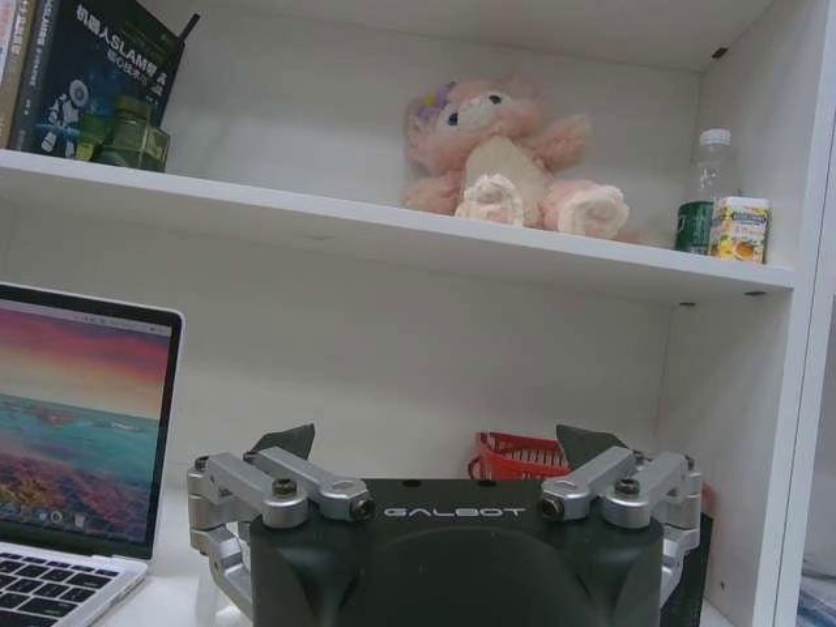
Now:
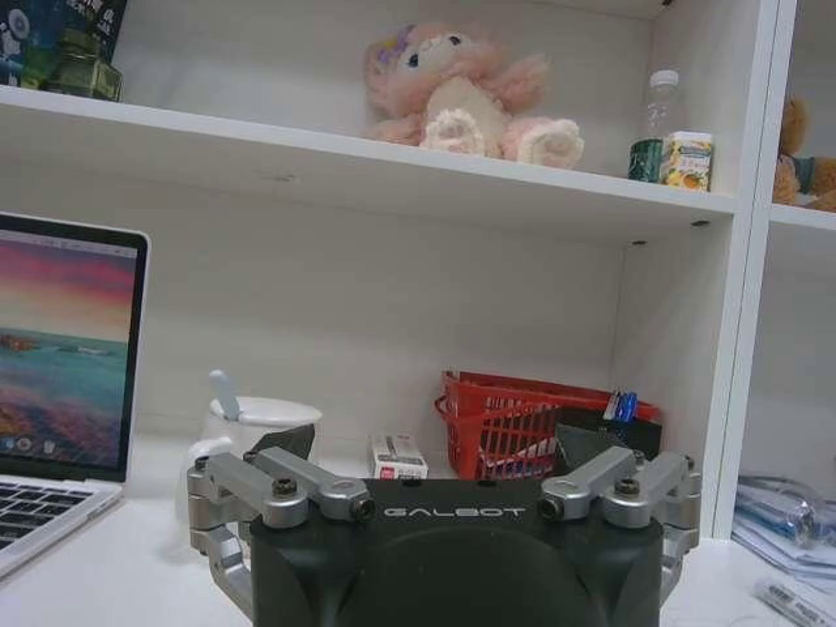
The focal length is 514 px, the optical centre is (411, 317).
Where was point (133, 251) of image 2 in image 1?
[168, 329]
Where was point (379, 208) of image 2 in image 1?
[415, 264]
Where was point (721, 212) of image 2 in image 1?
[779, 285]
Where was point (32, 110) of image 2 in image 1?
[83, 180]
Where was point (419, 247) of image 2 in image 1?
[456, 303]
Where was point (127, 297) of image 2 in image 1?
[160, 375]
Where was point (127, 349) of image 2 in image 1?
[158, 425]
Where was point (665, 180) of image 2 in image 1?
[716, 247]
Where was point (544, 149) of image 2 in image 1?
[586, 216]
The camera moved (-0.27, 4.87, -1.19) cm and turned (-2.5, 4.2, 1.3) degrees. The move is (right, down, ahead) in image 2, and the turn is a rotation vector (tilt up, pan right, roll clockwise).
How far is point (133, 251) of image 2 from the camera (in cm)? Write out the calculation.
In image 1: (168, 329)
Lens distortion: small
Without the rotation = (168, 329) rotated by (2.5, -4.2, -1.3) degrees = (120, 313)
Disparity in y = 313 - 251 = 62 px
Pixels from centre = 313 - 317 = -4 px
Depth = (focal length · move down - pixels from centre · move ahead) / disparity = (514 · 4.87 - (-4) · (-1.19)) / 62 = (2503.18 - 4.76) / 62 = 2498.42 / 62 = 40.3 cm
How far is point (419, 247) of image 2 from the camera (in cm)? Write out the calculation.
In image 1: (456, 303)
Lens distortion: small
Without the rotation = (456, 303) rotated by (2.5, -4.2, -1.3) degrees = (418, 280)
Disparity in y = 280 - 247 = 33 px
Pixels from centre = 280 - 317 = -37 px
Depth = (focal length · move down - pixels from centre · move ahead) / disparity = (514 · 4.87 - (-37) · (-1.19)) / 33 = (2503.18 - 44.03) / 33 = 2459.15 / 33 = 74.5 cm
